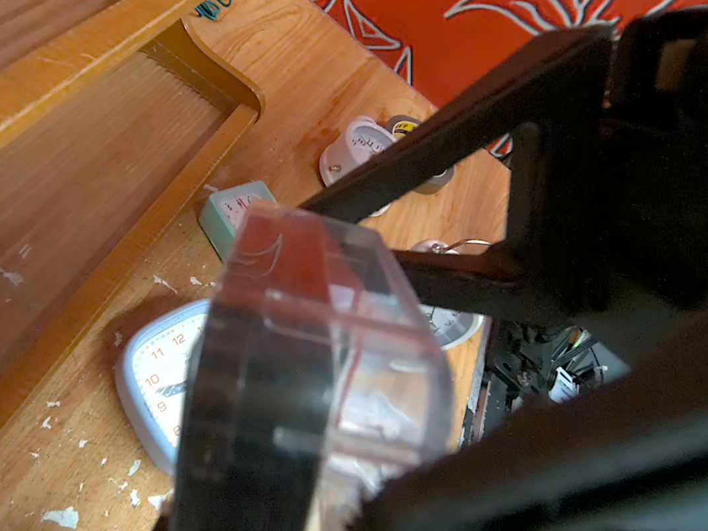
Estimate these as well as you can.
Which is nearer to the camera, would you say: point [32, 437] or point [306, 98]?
point [32, 437]
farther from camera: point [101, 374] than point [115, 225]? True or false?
False
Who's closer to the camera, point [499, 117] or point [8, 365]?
point [499, 117]
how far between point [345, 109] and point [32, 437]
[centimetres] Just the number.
45.9
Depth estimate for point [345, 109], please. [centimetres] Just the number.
55.2
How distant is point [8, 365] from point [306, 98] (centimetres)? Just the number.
40.4
